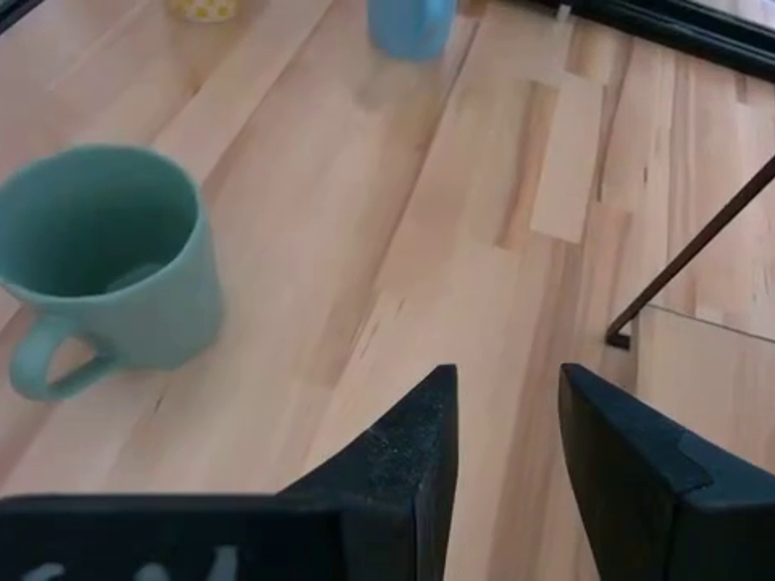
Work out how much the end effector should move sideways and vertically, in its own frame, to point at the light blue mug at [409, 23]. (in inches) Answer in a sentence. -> The alignment correction needed for the light blue mug at [409, 23] in the tool frame is 2 in left and 5 in up.
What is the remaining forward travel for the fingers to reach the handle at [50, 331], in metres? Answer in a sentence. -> In the gripper's forward direction, the gap from the tips to the handle at [50, 331] measures 0.10 m.
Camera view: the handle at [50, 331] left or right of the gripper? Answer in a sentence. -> Horizontally, the handle at [50, 331] is offset from the gripper to the left.
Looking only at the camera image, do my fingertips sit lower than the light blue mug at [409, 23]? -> Yes.
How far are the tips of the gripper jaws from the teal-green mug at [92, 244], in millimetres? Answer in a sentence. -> The Euclidean distance from the gripper fingertips to the teal-green mug at [92, 244] is 277 mm.
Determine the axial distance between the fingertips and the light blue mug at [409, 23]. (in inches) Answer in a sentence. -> Only counting the approach direction, the light blue mug at [409, 23] is forward of the fingertip plane by 15 in.
